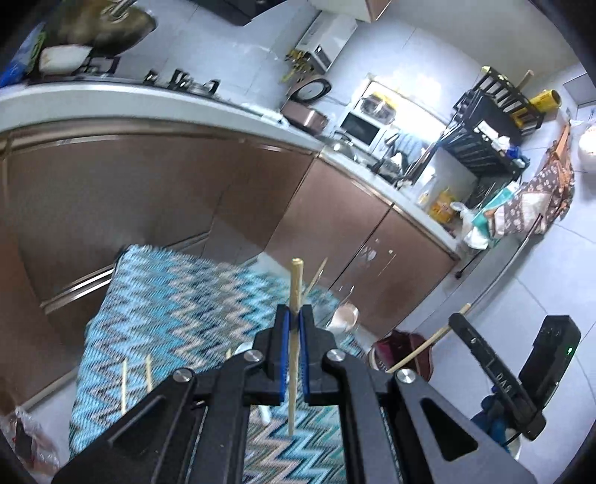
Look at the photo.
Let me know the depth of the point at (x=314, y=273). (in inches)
~51 inches
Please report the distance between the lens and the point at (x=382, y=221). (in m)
~1.05 metres
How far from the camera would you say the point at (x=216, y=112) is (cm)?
~40 centimetres
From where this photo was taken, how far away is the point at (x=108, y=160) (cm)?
~26 centimetres
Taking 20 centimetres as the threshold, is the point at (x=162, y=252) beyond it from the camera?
Yes
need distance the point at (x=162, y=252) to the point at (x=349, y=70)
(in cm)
~174 centimetres
